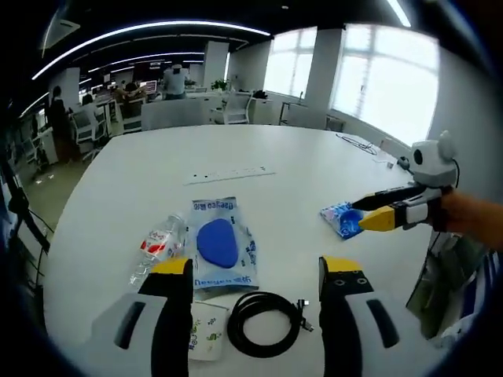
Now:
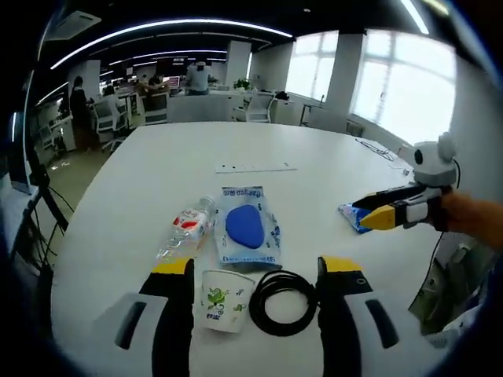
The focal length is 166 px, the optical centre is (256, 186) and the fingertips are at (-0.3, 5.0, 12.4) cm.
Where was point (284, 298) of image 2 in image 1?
[263, 319]
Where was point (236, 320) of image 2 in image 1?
[212, 348]
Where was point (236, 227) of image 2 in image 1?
[208, 245]
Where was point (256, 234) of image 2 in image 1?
[230, 251]
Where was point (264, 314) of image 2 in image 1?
[244, 337]
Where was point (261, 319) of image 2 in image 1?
[241, 342]
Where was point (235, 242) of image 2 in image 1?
[207, 262]
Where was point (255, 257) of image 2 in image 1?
[228, 278]
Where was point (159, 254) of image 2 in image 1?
[129, 282]
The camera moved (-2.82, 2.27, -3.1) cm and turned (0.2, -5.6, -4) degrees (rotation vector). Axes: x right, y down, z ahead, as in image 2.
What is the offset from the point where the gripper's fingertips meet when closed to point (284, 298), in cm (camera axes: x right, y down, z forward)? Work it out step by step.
Same point in image 1: (263, 319)
Lens distortion: too large to triangulate
Depth by eye ≈ 22.1 cm
Right of the camera ≈ 4.5 cm
Down from the camera ≈ 18.0 cm
Offset = (right, down, depth) - fingertips = (4.5, 18.0, 22.1) - (-0.3, 5.0, 12.4) = (4.8, 13.0, 9.7) cm
Between the fingers? no
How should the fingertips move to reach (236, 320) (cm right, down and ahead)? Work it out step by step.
Same point in image 1: (212, 348)
Lens distortion: too large to triangulate
Depth by eye ≈ 15.0 cm
Right of the camera ≈ -2.3 cm
Down from the camera ≈ 16.0 cm
Offset = (right, down, depth) - fingertips = (-2.3, 16.0, 15.0) - (-0.3, 5.0, 12.4) = (-2.0, 11.0, 2.6) cm
Between the fingers? no
